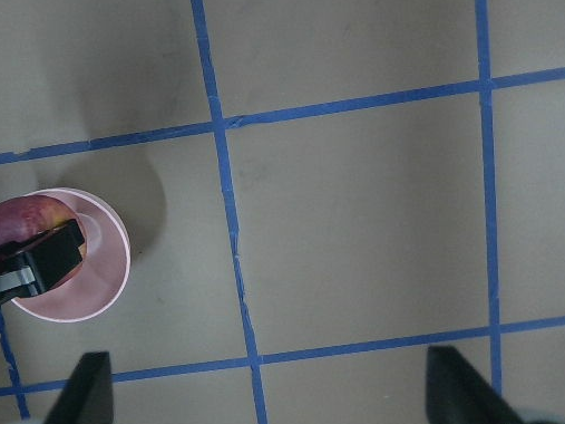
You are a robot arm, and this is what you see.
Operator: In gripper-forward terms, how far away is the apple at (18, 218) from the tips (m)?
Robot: 0.196m
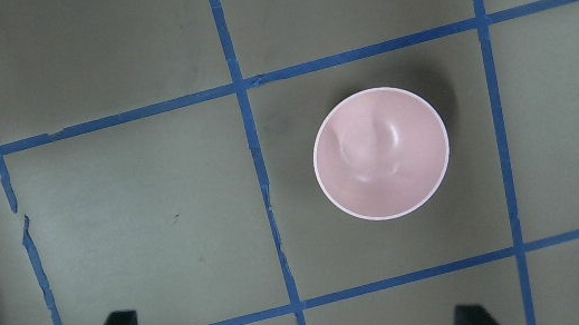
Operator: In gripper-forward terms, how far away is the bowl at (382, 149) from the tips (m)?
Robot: 0.350m
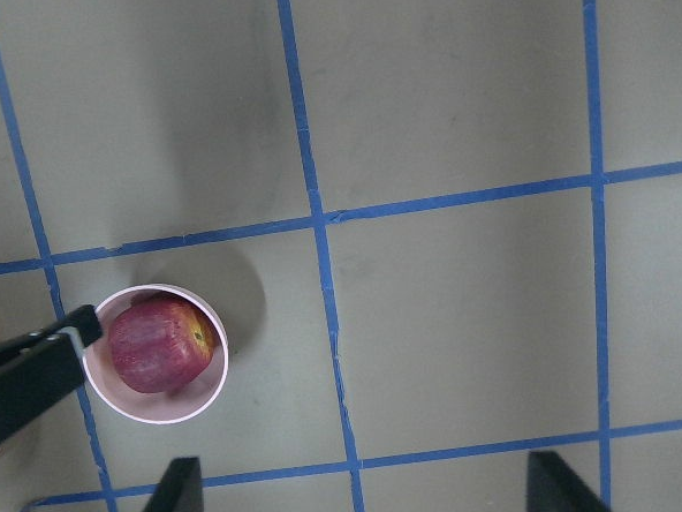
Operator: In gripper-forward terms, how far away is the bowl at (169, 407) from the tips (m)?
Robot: 0.294m
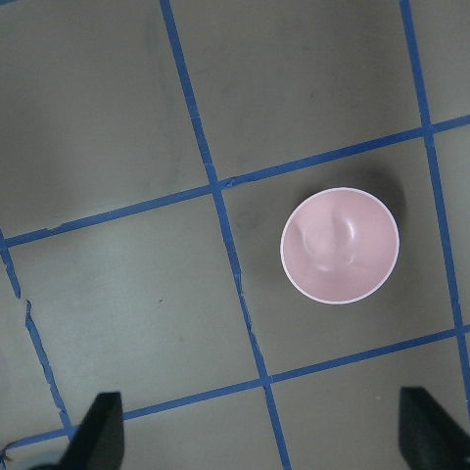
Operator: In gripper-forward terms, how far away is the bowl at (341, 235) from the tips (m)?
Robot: 0.352m
